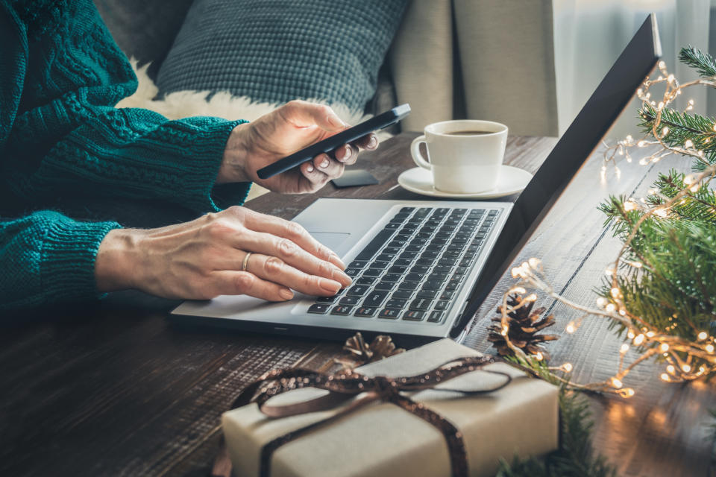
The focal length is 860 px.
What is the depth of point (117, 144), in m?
0.915
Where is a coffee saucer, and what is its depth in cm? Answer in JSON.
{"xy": [503, 187], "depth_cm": 90.6}
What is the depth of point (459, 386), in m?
0.513
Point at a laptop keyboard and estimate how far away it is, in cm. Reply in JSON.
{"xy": [412, 265], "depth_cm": 71.7}
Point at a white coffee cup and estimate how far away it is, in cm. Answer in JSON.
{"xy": [462, 154], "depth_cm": 88.1}
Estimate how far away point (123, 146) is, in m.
0.917
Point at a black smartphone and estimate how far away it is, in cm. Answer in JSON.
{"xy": [335, 141], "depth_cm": 82.4}
